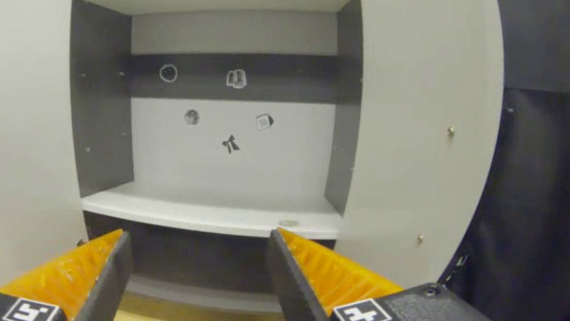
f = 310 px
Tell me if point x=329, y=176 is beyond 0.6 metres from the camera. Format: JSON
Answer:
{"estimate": true}
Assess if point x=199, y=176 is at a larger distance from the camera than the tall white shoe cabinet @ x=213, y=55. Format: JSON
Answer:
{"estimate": true}
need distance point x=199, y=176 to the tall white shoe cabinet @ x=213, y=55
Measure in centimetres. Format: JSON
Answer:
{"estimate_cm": 37.8}
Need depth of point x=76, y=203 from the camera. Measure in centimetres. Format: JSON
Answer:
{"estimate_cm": 47.8}
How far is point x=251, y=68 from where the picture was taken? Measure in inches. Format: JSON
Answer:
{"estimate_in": 28.1}
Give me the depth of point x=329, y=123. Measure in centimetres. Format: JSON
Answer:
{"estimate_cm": 76.9}
